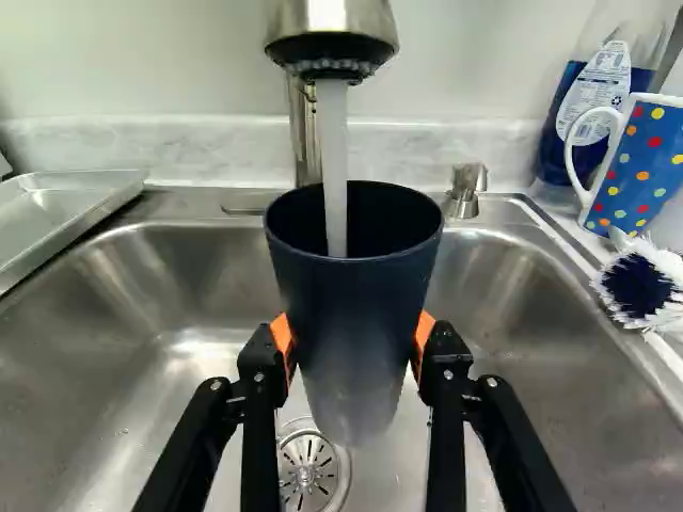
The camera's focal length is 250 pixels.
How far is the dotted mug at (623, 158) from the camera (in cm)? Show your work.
Real span: about 13.2 cm
Endpoints: (623, 106), (623, 230)
Span in the image = 230 - 106 = 124 px
Depth = focal length * real span / span in the image = 250 * 13.2 / 124 = 26.6 cm
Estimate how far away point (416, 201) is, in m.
0.117
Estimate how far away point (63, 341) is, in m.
0.252
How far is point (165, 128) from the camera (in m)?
0.361
